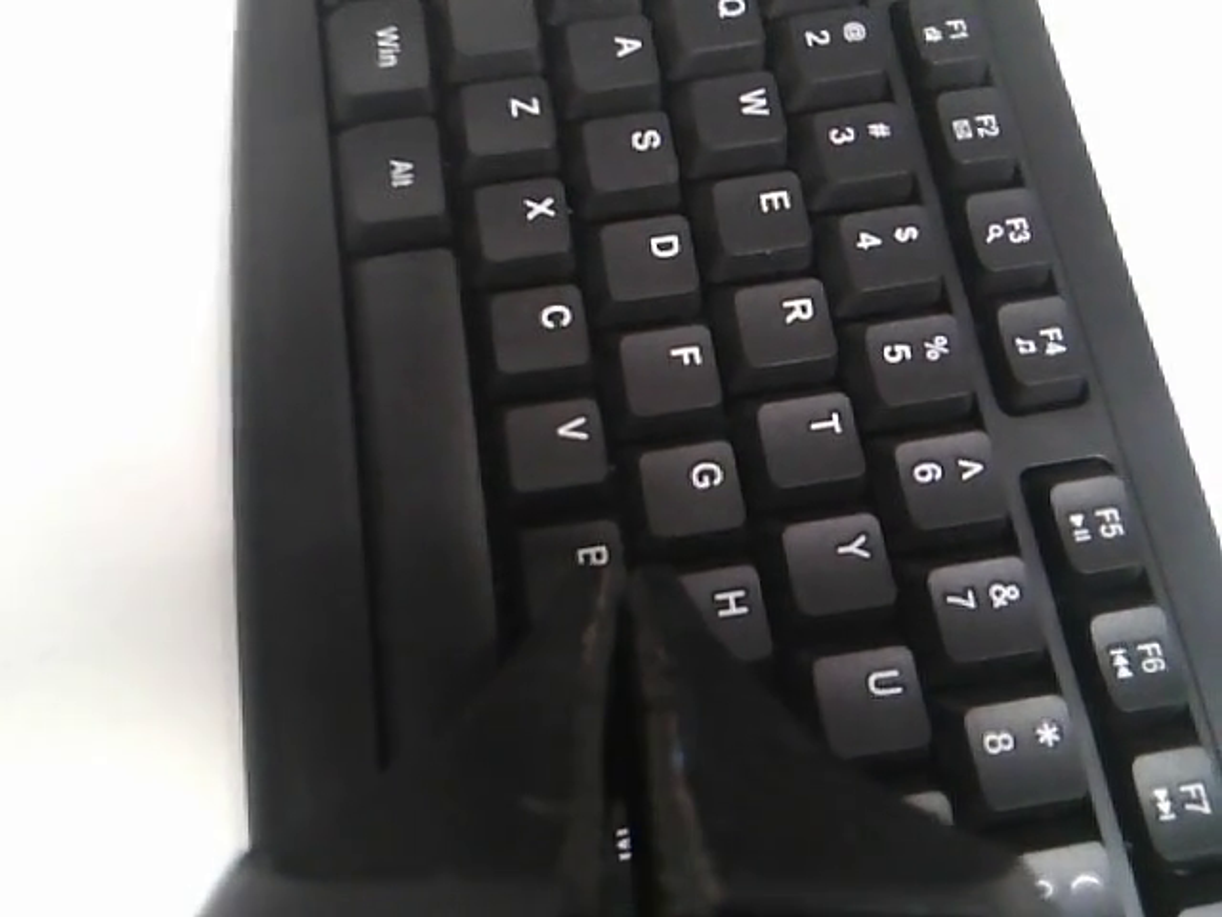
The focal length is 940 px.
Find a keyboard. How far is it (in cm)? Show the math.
Location: (739, 295)
Endpoints: (237, 458), (1188, 458)
Size in the image = 1188 - 237 = 951 px
True size ~ 14.6 cm
Distance from the camera = focal length * true size / size in the image = 940 * 14.6 / 951 = 14.4 cm
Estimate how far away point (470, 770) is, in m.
0.071
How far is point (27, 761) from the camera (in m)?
0.143
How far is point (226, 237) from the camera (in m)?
0.167
